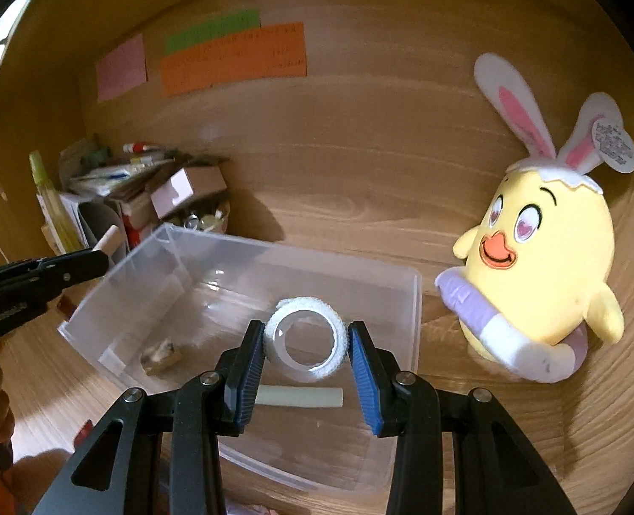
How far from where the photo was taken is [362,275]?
20.9cm

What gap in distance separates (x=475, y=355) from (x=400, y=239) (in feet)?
0.539

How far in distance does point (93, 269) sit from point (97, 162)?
0.356 metres

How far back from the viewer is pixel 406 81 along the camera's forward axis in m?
0.203

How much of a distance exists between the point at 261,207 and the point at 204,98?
0.168 m

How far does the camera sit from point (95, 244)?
0.788ft

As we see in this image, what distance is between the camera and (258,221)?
35.5 centimetres

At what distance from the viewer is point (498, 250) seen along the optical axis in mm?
166

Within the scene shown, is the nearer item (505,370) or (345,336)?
(345,336)

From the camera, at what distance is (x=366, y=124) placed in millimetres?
243

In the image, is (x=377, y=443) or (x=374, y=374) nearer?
(x=374, y=374)

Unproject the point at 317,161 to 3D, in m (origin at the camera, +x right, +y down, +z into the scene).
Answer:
(0.001, -0.109, 0.284)

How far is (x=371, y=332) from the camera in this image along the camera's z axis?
0.781 feet

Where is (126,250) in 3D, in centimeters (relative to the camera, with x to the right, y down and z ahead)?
(-26.2, -1.2, 29.1)

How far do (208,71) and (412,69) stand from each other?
0.764 feet

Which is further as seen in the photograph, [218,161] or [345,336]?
[218,161]

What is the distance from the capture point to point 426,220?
11.30 inches

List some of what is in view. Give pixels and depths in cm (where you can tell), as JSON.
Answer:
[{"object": "wooden wall", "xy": [352, 152], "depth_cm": 26.6}, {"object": "white tape roll", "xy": [307, 344]}, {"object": "clear box", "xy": [242, 296]}, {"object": "plush chick", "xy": [538, 279]}]
